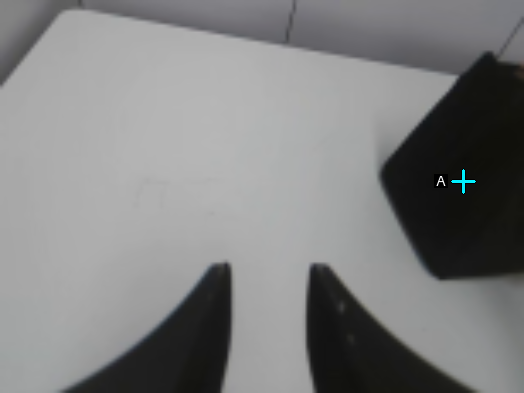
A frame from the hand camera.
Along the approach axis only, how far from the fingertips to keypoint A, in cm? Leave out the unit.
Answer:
22.7
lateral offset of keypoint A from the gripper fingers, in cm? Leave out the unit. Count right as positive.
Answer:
+16.7
